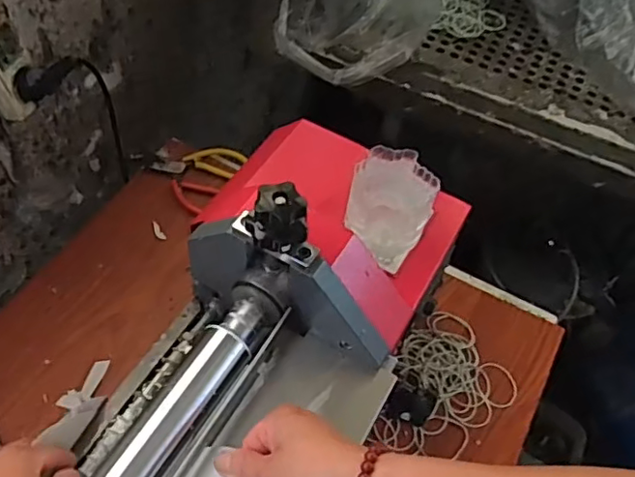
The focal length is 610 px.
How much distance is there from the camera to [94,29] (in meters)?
0.827

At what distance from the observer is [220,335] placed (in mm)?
470

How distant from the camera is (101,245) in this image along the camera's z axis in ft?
2.581

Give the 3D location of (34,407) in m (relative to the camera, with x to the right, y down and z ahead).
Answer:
(-0.313, 0.187, 0.641)

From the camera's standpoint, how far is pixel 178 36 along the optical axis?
3.451ft

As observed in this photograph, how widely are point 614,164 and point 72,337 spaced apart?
72.2 cm

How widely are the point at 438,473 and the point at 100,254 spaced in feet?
1.853

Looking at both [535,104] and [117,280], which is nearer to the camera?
[117,280]

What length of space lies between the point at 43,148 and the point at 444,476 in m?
0.710

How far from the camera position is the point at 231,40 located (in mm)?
1204

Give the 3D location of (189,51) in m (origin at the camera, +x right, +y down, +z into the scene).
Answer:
(-0.232, -0.332, 1.109)

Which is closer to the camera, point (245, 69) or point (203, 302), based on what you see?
point (203, 302)

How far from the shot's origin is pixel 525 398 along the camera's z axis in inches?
28.00

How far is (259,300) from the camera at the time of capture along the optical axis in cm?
49.4

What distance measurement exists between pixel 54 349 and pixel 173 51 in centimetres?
59.2

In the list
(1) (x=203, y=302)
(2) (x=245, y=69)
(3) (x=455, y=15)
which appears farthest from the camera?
(2) (x=245, y=69)

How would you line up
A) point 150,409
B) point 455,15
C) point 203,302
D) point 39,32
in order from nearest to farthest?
point 150,409, point 203,302, point 39,32, point 455,15

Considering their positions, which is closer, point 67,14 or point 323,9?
point 67,14

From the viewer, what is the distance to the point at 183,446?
427mm

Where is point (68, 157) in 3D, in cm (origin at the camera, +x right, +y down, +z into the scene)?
(-37.0, -11.8, 89.0)

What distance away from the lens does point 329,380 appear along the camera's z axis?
0.513 metres

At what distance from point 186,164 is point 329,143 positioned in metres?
0.306

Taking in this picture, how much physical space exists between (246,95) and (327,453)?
1.191 metres
